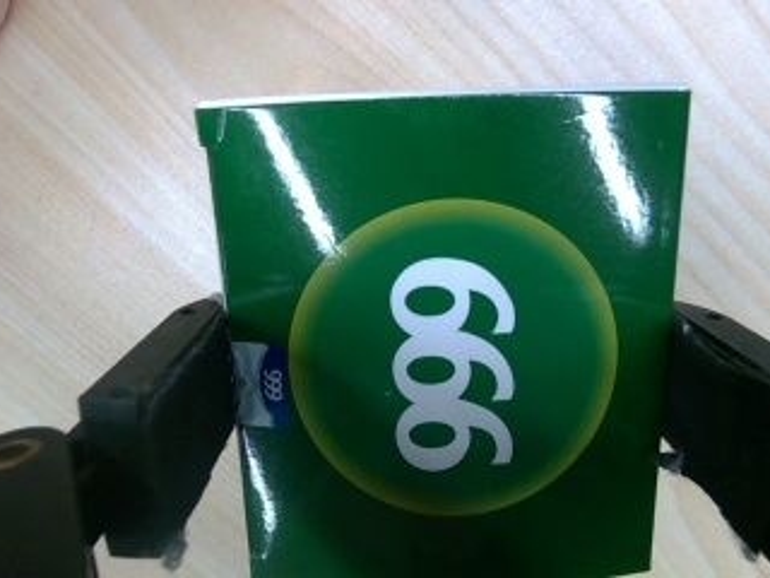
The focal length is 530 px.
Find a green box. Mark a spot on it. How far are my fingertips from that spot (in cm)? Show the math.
Where the fingertips would meet: pixel (435, 319), depth ≈ 11.2 cm
Green box: pixel (448, 222), depth ≈ 7.9 cm
Ahead = object depth - fingertip depth = 7.9 - 11.2 = -3.3 cm
Right of the fingertips ≈ -0.1 cm
Down from the fingertips ≈ -1.6 cm
Distance = √(ahead² + right² + down²) = √((-3.3)² + (-0.1)² + (-1.6)²) = 3.7 cm
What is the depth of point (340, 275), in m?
0.08
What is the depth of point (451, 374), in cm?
8.4
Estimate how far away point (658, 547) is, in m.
0.19
